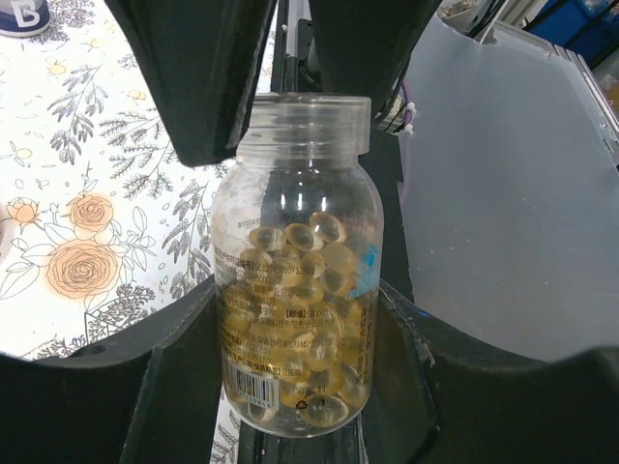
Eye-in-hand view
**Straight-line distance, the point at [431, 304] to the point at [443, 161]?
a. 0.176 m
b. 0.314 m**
a. 0.176 m

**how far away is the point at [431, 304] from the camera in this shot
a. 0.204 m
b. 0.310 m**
b. 0.310 m

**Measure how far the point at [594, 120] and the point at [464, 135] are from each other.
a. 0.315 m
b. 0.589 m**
a. 0.315 m

